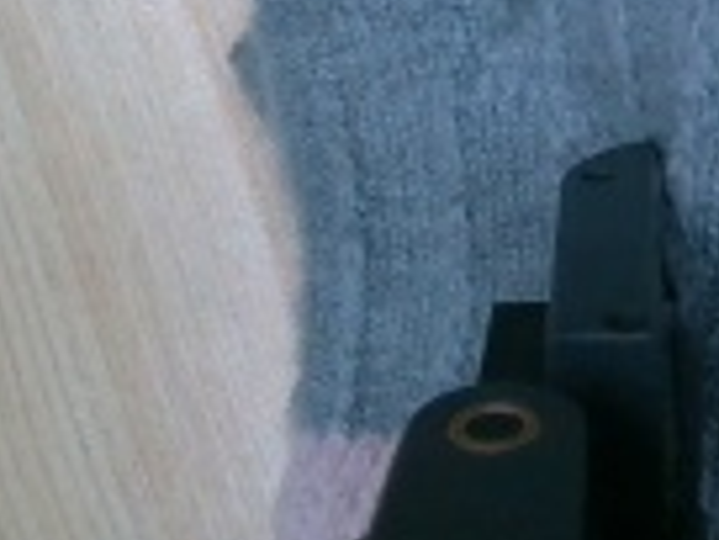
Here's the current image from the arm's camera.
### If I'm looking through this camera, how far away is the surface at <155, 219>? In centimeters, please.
Estimated at 16.8 centimetres.

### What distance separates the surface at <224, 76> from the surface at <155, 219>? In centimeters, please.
The distance is about 2.2 centimetres.

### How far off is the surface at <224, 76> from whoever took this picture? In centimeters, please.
Roughly 16.3 centimetres from the viewpoint.

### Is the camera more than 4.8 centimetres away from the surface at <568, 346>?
yes

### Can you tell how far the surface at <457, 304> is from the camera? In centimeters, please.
Estimated at 12.4 centimetres.

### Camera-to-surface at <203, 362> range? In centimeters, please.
16.7 centimetres from the camera.

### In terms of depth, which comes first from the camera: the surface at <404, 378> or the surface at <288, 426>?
That would be the surface at <404, 378>.

